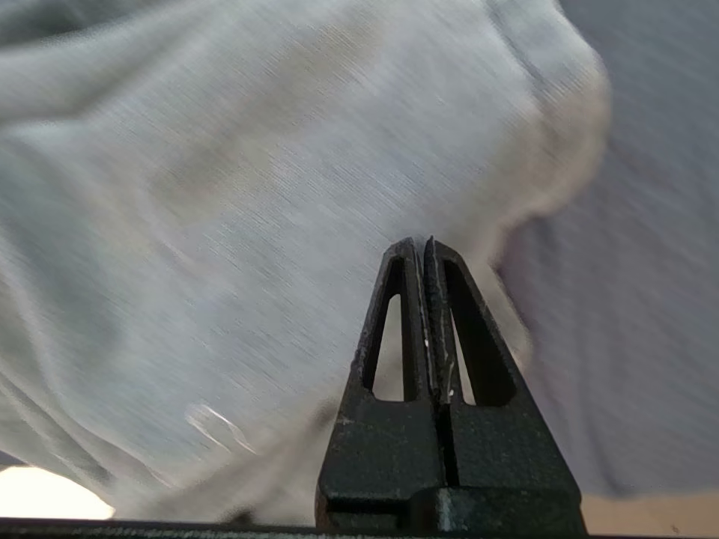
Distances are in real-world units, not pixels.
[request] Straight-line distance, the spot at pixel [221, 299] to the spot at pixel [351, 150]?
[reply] 8 centimeters.
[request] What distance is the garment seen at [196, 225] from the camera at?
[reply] 19 centimeters.
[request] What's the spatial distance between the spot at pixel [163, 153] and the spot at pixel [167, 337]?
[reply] 7 centimeters.
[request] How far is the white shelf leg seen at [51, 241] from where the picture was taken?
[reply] Not in view.
